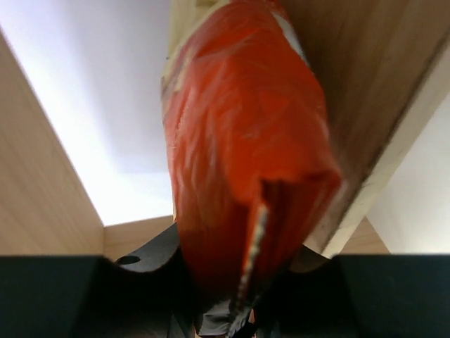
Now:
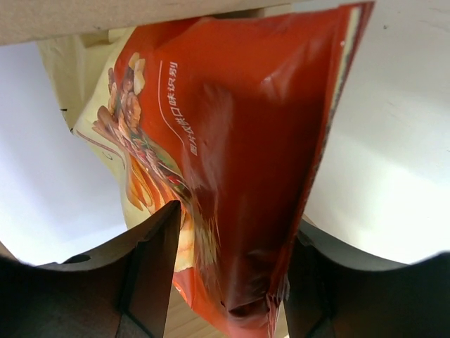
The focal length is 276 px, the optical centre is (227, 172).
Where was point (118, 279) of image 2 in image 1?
on the gripper
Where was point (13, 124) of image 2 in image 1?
[98, 49]
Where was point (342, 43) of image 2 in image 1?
moved
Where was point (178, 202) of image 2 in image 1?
moved
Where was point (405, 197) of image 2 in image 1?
out of view
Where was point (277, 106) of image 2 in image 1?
moved
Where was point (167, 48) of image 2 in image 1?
moved
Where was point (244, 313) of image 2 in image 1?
moved
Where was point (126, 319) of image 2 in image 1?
on the gripper
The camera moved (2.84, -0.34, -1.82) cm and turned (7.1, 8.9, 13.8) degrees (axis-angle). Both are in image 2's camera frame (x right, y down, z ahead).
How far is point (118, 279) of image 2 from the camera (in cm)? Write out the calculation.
In image 1: it moves with the camera, so can't triangulate
Depth by eye ~ 6.7 cm
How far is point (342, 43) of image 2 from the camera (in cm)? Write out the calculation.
In image 1: it moved, so can't triangulate
Depth by eye ~ 5.8 cm
